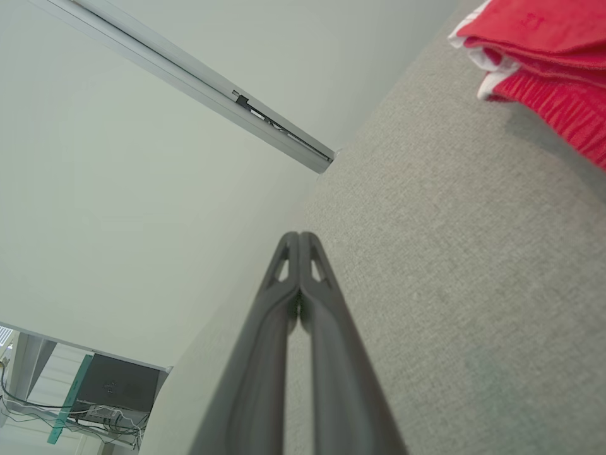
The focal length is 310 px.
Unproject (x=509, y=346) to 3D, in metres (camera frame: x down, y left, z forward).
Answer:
(0.054, -0.092, 0.137)

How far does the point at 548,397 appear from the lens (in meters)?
0.119

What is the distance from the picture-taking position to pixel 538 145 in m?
0.165

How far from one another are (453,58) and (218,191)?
0.591 metres

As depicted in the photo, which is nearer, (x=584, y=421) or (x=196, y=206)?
(x=584, y=421)

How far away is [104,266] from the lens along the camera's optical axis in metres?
0.863

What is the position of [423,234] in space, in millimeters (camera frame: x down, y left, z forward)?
(5, -80, 206)

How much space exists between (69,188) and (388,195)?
0.774 meters

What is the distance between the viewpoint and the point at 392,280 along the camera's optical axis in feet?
0.692

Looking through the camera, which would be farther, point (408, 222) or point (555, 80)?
point (408, 222)

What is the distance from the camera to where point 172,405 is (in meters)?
0.533

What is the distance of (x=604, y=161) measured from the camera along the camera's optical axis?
3.89 inches

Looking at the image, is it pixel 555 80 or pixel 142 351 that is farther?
pixel 142 351

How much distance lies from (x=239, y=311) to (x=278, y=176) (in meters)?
0.388

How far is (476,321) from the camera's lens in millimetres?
153

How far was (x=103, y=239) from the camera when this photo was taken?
2.652 ft

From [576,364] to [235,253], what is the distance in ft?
2.649
